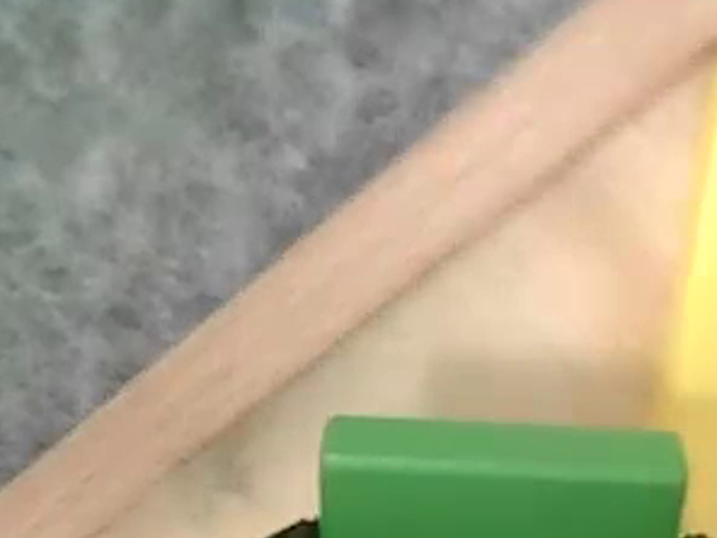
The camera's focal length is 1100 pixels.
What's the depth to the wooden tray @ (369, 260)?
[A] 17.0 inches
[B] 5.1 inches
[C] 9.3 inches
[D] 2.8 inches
[B] 5.1 inches
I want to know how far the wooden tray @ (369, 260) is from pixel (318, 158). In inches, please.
0.5 inches
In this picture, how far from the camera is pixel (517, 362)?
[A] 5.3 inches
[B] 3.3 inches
[A] 5.3 inches
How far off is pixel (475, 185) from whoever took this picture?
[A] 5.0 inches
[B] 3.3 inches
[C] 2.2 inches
[A] 5.0 inches
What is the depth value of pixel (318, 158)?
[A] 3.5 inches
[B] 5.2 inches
[B] 5.2 inches
